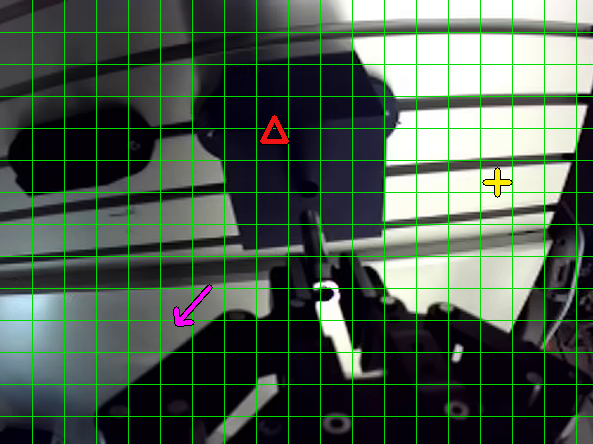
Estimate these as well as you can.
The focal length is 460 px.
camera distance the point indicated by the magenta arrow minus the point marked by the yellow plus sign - 83 millimeters
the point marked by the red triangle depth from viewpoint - 190 millimeters
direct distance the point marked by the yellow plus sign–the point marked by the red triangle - 196 millimeters
